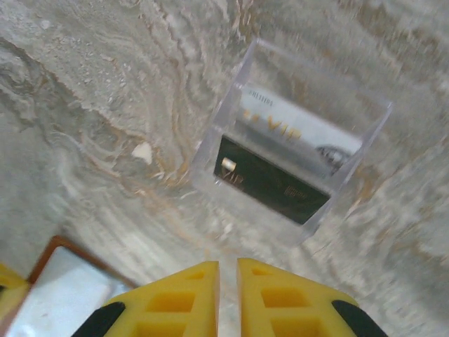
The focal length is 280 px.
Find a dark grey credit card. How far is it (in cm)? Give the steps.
Position in the image: (283, 192)
Edges: (218, 155), (316, 211)
Apparent size = √((316 - 218)² + (211 - 155)²) = 113 px
True size ≈ 8.4 cm
Distance from the camera = focal length · true size / apparent size = 280 · 8.4 / 113 = 20.8 cm
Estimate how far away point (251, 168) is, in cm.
20.4
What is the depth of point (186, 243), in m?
0.242
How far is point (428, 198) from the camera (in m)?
0.222
